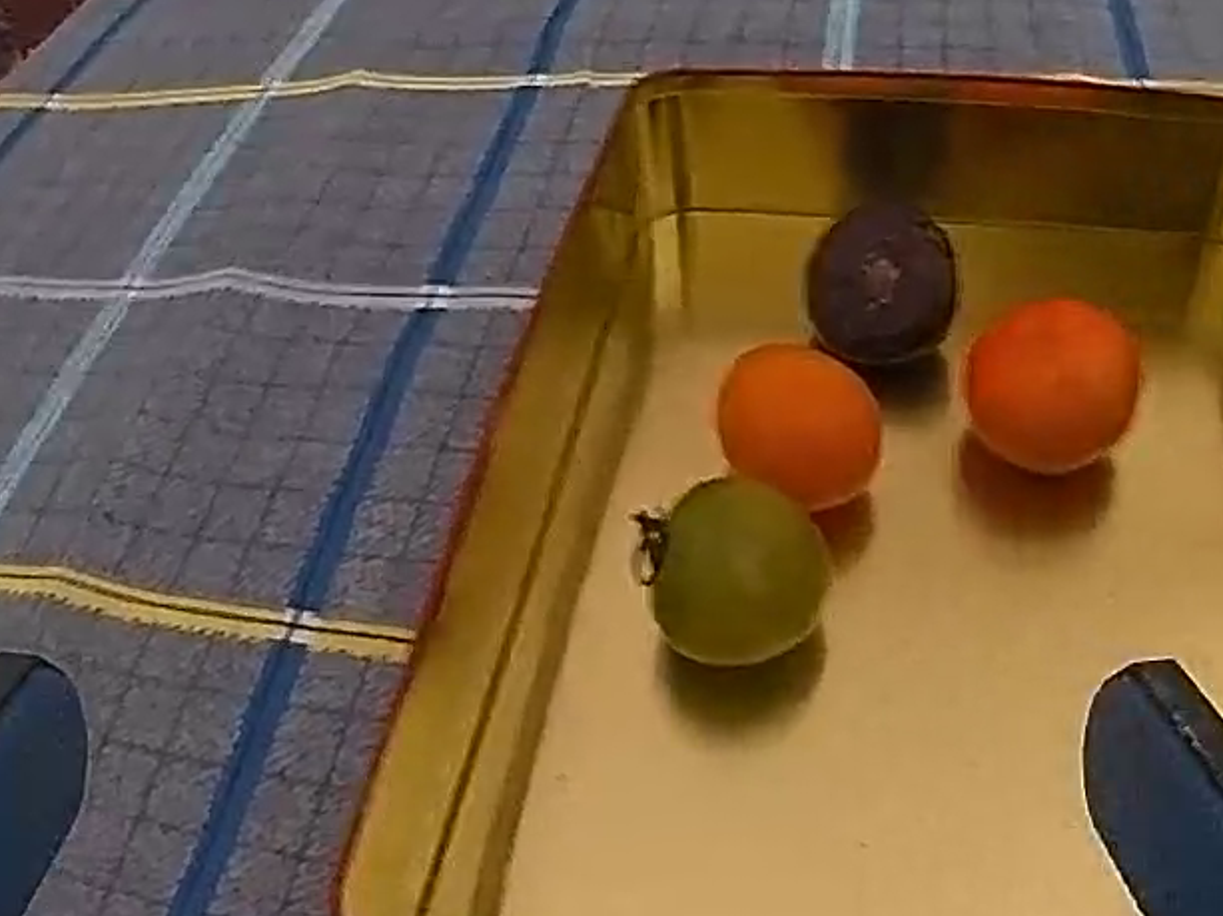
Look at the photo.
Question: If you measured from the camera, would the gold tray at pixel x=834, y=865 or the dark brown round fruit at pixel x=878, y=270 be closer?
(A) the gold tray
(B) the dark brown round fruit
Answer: A

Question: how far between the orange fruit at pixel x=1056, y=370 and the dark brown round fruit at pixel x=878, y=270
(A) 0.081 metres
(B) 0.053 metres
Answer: B

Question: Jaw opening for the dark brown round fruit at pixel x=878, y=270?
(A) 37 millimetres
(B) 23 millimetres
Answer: A

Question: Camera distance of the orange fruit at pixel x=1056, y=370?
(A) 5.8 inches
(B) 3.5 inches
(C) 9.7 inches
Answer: C

